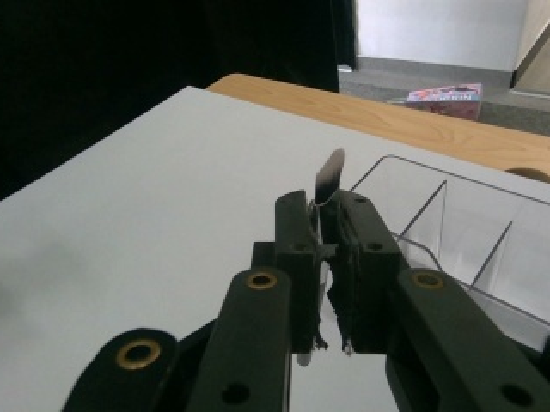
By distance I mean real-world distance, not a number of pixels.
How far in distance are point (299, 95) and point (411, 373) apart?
0.571 meters

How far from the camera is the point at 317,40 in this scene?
1391mm

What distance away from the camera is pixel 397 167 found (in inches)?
9.78

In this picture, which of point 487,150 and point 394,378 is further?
point 487,150

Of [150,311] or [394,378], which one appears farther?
[150,311]

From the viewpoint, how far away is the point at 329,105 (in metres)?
0.555

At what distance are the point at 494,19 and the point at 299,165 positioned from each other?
1.450 m

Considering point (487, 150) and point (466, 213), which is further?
point (487, 150)

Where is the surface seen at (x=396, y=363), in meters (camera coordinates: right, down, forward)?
(0.024, 0.031, 0.074)

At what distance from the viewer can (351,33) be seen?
6.071 ft

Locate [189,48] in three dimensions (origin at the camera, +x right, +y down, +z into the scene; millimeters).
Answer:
(-326, -605, 1441)

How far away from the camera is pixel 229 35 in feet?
5.001

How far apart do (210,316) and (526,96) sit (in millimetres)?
1651

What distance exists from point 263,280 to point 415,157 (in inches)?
14.41

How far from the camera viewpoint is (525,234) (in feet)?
0.696

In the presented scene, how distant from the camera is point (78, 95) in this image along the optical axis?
122.4cm

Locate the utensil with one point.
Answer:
(330,177)

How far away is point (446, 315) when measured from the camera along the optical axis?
0.061 m
